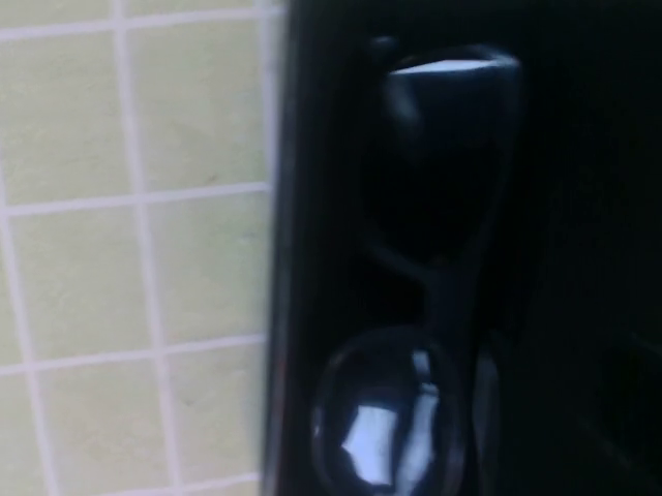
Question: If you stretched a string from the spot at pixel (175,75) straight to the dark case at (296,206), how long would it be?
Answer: That's roughly 5 cm.

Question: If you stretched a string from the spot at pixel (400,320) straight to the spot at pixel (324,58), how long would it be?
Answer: That's roughly 7 cm.

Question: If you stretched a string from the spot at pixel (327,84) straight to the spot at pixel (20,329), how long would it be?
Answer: That's roughly 11 cm.

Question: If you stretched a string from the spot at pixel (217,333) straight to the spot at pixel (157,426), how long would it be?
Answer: That's roughly 4 cm.

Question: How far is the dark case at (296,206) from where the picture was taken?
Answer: Estimated at 18 cm.

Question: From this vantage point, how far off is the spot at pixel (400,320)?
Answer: Looks like 18 cm.

